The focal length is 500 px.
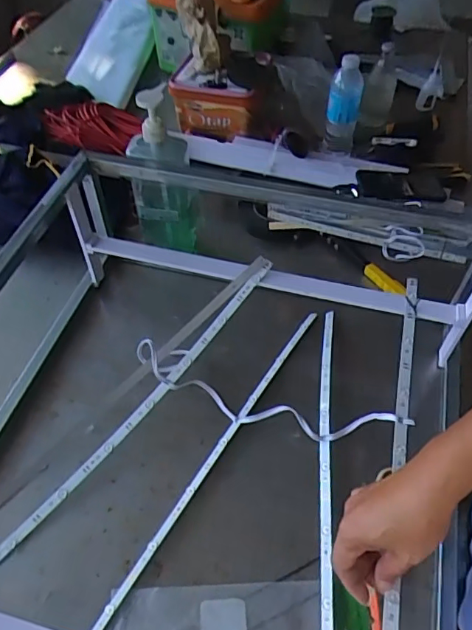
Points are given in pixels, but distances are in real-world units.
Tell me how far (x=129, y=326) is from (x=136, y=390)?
0.428 ft

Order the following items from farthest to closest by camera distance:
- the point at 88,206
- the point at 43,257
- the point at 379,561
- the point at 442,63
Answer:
the point at 442,63
the point at 43,257
the point at 88,206
the point at 379,561

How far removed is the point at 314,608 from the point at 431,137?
93.9 centimetres

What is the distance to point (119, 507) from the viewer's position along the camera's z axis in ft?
2.05

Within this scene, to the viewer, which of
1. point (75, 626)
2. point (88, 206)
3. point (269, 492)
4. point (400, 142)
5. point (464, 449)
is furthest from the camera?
point (400, 142)

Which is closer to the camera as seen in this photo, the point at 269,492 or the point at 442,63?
the point at 269,492

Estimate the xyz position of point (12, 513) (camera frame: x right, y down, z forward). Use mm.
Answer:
(-273, 242, 614)

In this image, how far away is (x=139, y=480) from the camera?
650mm

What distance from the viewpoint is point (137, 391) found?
2.343ft

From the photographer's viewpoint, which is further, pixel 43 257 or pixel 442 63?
pixel 442 63

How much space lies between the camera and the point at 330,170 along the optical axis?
983 millimetres

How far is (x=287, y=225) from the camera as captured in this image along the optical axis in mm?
889

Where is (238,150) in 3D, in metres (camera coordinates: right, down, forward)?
(0.005, -0.336, 1.029)

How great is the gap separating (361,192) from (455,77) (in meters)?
0.60

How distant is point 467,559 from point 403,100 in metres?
0.95

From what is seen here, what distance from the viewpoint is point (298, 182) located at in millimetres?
1003

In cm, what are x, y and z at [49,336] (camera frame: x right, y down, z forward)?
(-28.9, 3.2, 77.7)

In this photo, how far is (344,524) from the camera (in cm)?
45.1

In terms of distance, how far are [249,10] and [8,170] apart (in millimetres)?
573

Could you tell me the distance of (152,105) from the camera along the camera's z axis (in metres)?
0.68

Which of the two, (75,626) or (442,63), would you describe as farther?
(442,63)

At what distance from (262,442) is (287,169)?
0.57 metres

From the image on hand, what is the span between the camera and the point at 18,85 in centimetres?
121.0
